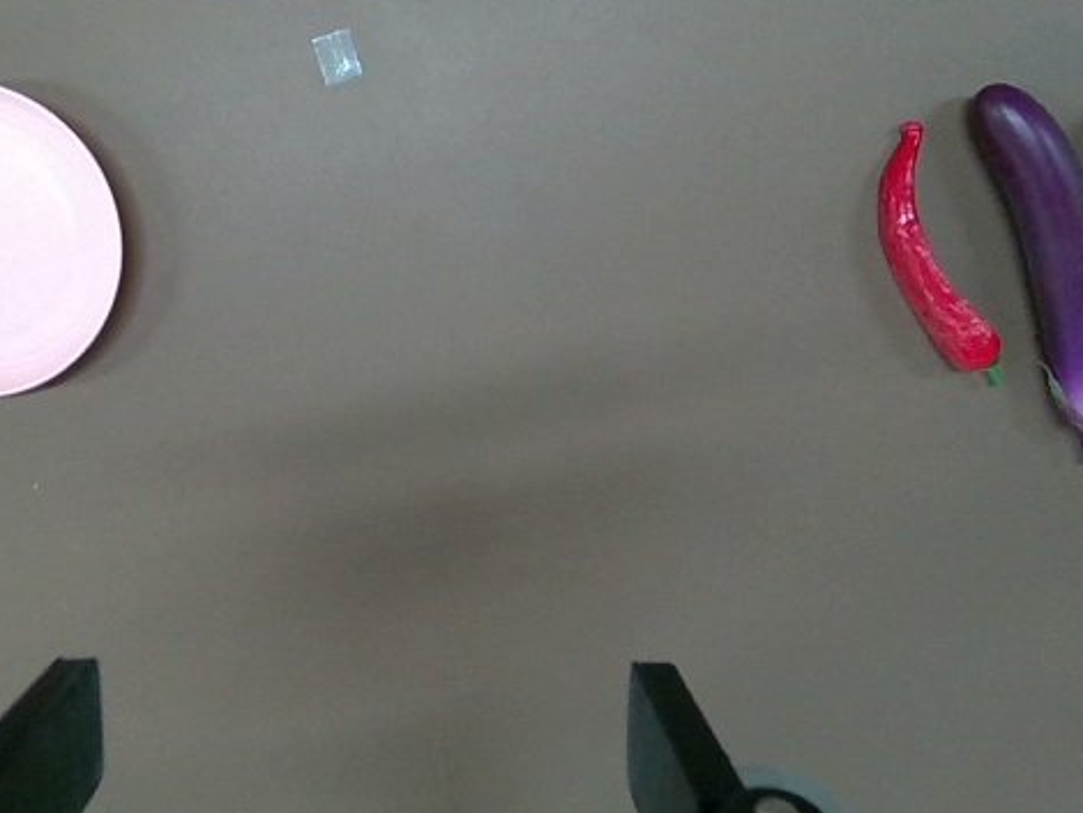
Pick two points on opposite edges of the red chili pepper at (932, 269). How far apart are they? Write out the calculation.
Actual size ~ 14.1 cm
Edges: (891, 158), (970, 369)
Size in pixels = sqrt((970 - 891)**2 + (369 - 158)**2) = 225 px
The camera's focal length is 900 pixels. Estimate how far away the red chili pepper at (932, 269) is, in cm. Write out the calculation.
Distance = focal length * actual size / size in pixels = 900 * 14.1 / 225 = 56.4 cm
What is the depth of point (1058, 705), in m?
0.604
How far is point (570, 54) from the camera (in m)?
0.546
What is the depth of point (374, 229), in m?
0.568
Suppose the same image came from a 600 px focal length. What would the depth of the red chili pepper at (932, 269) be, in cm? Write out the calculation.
Distance = focal length * actual size / size in pixels = 600 * 14.1 / 225 = 37.6 cm
